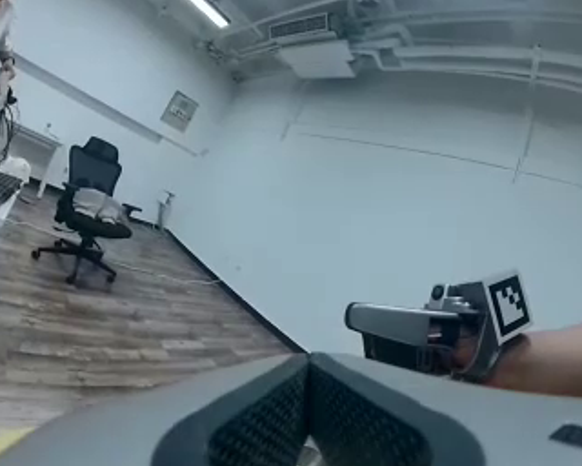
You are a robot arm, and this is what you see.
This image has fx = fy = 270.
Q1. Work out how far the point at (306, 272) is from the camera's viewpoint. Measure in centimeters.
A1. Around 280.5 centimeters.

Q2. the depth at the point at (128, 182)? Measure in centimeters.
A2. Roughly 425.4 centimeters from the viewpoint.

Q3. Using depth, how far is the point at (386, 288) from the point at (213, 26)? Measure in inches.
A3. Around 174.9 inches, point to point.

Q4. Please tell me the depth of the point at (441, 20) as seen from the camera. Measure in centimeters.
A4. I'd estimate 187.1 centimeters.

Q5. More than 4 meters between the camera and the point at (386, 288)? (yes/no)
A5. No

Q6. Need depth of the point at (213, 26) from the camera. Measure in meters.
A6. About 3.581 meters from the camera.

